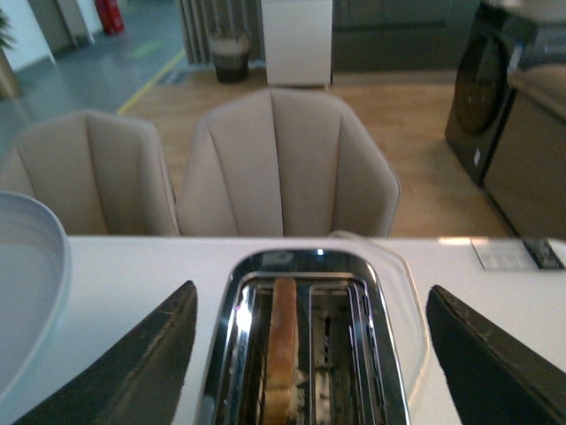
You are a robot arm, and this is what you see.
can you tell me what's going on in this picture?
a shiny toaster with a slice of bread in it sits on a white table, with beige chairs behind it and the gripper's dark fingers at the bottom corners.

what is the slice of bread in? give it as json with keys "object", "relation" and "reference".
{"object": "slice of bread", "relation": "in", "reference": "toaster"}

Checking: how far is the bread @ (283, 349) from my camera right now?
In camera coordinates, the bread @ (283, 349) has a depth of 25.5cm.

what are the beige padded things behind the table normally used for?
sitting on

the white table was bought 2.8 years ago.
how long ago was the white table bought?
2.8 years ago

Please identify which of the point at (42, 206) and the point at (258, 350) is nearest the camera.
Between the point at (42, 206) and the point at (258, 350), the lens is nearest to the point at (42, 206).

